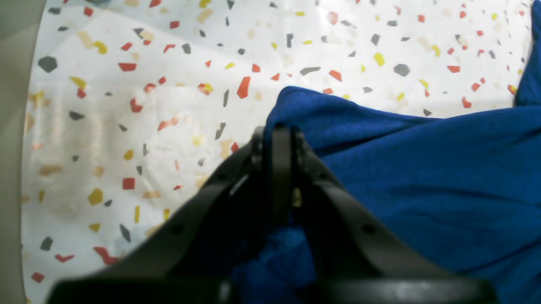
From this vantage point, how far off is pixel 94,152? Round it.
7 inches

From this vantage point, how far off is pixel 129,97? Round it.
8 inches

From this vantage point, how far off is pixel 408,88? Round it.
9 inches

From this vantage point, how far off is pixel 306,34? Round it.
9 inches

